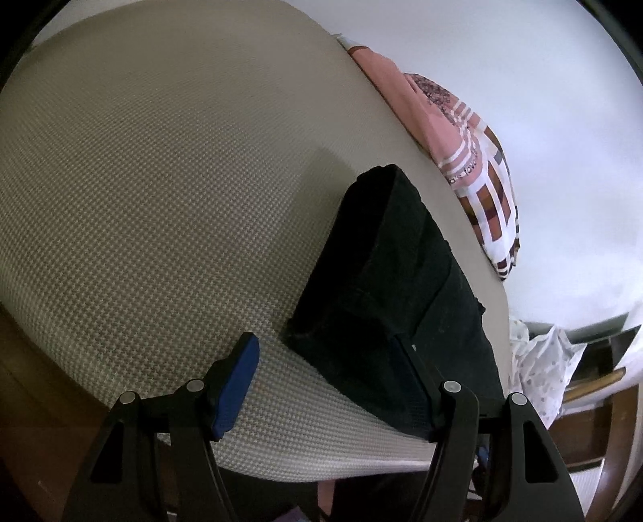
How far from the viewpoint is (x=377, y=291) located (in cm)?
14.2

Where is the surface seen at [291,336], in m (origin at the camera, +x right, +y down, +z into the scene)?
(-0.017, 0.038, 0.142)

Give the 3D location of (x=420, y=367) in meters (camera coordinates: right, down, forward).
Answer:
(0.039, 0.038, 0.088)

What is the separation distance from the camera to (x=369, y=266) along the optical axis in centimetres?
14.0

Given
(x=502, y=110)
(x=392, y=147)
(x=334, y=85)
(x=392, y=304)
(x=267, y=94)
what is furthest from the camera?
(x=502, y=110)

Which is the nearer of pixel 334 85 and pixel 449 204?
pixel 334 85

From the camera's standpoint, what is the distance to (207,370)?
0.11 m

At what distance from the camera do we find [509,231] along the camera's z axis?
51.8cm

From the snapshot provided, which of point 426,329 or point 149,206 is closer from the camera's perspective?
point 149,206

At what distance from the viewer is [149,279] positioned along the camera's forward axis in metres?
0.10

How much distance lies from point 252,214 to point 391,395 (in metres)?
0.15

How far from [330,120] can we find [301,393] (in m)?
0.26

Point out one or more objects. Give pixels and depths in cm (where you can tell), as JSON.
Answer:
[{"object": "floral white cloth", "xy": [538, 361]}, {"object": "black pants", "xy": [386, 281], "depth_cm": 14.7}, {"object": "beige woven cushion", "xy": [160, 180], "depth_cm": 11.0}]

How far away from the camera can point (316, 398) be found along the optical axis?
0.15 meters

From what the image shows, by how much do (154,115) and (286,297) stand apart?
151 millimetres

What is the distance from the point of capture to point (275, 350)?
138mm

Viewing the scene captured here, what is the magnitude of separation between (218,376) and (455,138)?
0.51 meters

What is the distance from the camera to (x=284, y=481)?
0.12 meters
